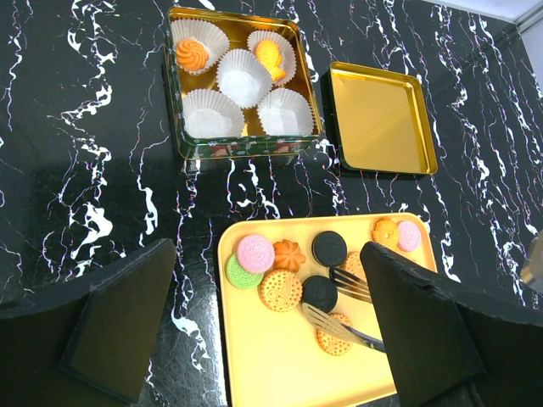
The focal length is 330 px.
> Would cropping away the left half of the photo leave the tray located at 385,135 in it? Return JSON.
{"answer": "yes"}
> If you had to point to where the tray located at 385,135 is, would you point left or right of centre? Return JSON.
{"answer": "right"}
